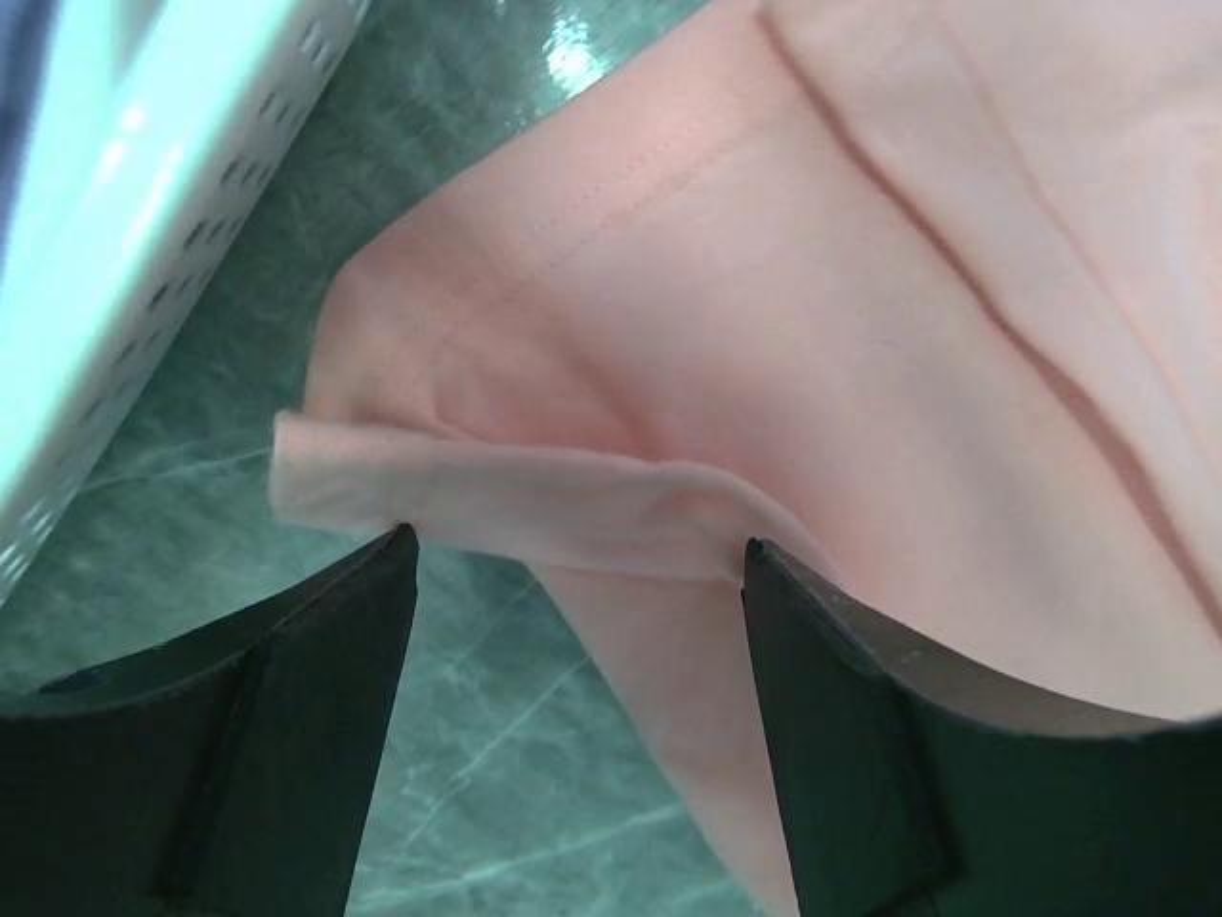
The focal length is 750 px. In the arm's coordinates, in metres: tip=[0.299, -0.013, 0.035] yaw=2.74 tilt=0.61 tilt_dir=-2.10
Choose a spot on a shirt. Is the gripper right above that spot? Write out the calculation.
Shirt: at (573, 509)
Spot straight below the gripper: (575, 523)
Offset right in the image ≈ 0.000 m
Offset up in the image ≈ 0.003 m
Image right, in the arm's axes = (cos(yaw), sin(yaw)) = (cos(2.74), sin(2.74)) = (-0.920, 0.391)
Image up, in the arm's axes = (-sin(yaw), cos(yaw)) = (-0.391, -0.920)
Move = offset right × image right + offset up × image up = 0.000 × (-0.920, 0.391) + 0.003 × (-0.391, -0.920) = (-0.001, -0.003) m
Goal = tip + move = (0.299, -0.013) + (-0.001, -0.003) = (0.298, -0.016) m
Length of the move = √((-0.001)² + (-0.003)²) = 0.003 m
Lined up (within 0.02 m)? 0.003 < 0.02, so yes
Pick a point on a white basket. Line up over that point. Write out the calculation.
White basket: at (136, 209)
Spot straight below the gripper: (575, 523)
Offset right in the image ≈ -0.043 m
Offset up in the image ≈ 0.061 m
Image right, in the arm's axes = (cos(yaw), sin(yaw)) = (cos(2.74), sin(2.74)) = (-0.920, 0.391)
Image up, in the arm's axes = (-sin(yaw), cos(yaw)) = (-0.391, -0.920)
Move = offset right × image right + offset up × image up = -0.043 × (-0.920, 0.391) + 0.061 × (-0.391, -0.920) = (0.016, -0.073) m
Goal = tip + move = (0.299, -0.013) + (0.016, -0.073) = (0.315, -0.086) m
Length of the move = √(0.016² + (-0.073)²) = 0.075 m
Lined up to begin with (within 0.02 m)? 0.075 ≥ 0.02, so no
